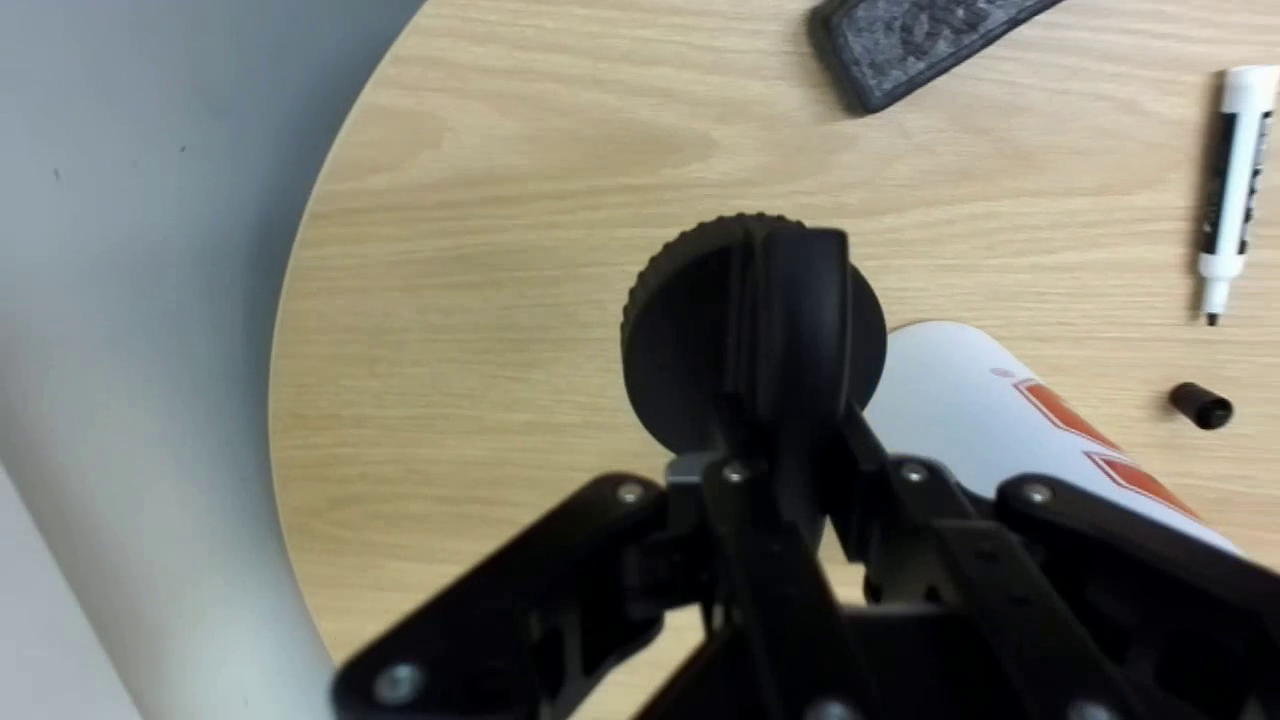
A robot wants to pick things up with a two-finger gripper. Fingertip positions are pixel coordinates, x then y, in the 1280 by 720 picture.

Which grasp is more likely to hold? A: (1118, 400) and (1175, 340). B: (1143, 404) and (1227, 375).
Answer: B

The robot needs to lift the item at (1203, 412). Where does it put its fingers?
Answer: [[1155, 423], [1213, 365]]

